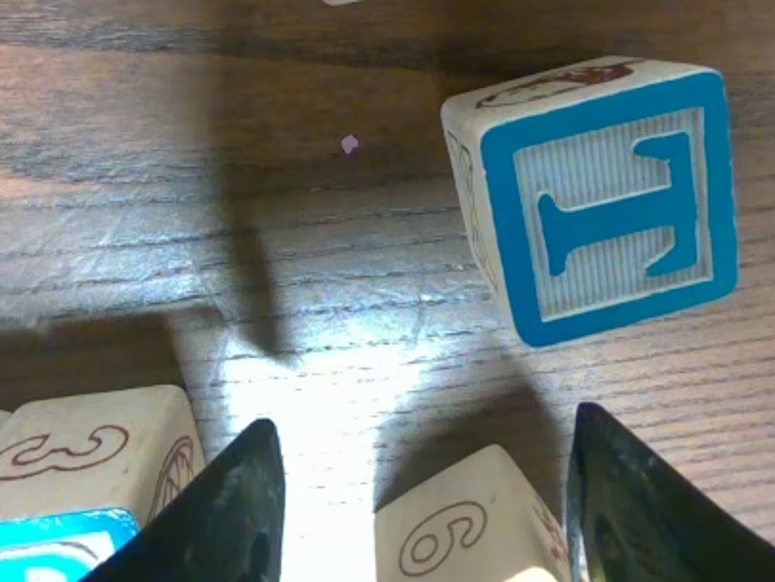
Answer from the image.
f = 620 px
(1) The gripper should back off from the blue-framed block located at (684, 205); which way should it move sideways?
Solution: Left.
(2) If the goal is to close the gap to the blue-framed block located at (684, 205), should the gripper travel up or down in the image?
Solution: Up.
